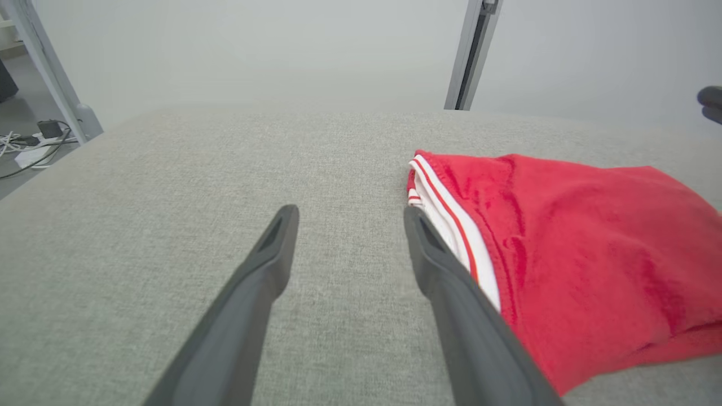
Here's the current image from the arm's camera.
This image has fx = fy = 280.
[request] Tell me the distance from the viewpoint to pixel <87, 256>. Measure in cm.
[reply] Roughly 18.3 centimeters
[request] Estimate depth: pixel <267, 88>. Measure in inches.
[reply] Roughly 27.9 inches
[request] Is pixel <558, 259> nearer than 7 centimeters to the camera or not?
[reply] No
